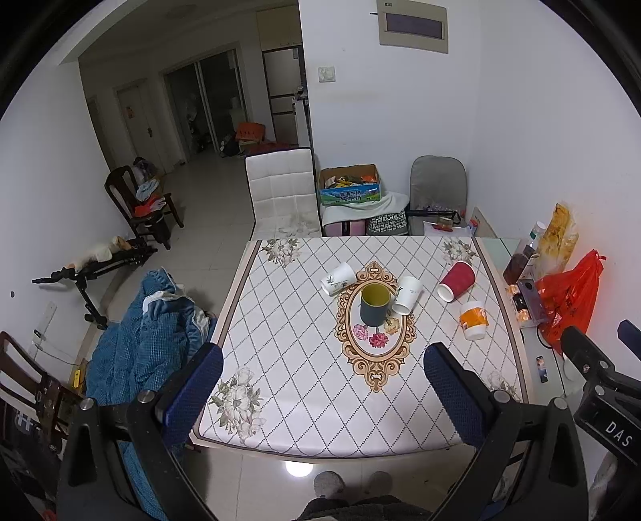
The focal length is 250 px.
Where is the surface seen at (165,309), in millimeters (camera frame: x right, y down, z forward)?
(-682, 181, 911)

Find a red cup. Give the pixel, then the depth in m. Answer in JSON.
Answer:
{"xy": [457, 280], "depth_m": 0.630}

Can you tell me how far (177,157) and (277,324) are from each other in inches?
168.96

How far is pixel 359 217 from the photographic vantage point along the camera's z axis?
4.223 ft

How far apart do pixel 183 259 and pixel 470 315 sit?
2234 millimetres

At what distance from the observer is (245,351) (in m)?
0.61

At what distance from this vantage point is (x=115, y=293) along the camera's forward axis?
1769 mm

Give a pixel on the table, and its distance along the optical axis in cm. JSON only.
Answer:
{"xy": [301, 401], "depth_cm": 51.1}

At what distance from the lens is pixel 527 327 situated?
0.52m

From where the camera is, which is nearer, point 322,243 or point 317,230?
point 322,243

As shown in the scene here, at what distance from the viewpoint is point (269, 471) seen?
35.36 inches

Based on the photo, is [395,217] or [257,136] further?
[257,136]

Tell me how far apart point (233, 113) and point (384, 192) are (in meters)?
3.30

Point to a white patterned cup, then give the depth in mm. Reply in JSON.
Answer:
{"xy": [339, 278], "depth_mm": 689}

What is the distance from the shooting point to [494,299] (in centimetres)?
62.0

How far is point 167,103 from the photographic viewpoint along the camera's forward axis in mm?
2709

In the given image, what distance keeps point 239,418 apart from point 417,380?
437 mm

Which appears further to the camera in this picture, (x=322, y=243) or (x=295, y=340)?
(x=322, y=243)

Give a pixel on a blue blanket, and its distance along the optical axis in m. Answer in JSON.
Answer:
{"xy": [144, 341], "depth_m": 0.830}

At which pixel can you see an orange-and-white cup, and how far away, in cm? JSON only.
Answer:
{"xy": [473, 320], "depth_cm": 54.2}

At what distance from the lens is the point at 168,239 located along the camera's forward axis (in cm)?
222.8

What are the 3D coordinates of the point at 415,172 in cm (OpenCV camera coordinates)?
(54.7, -55.6, 126.5)
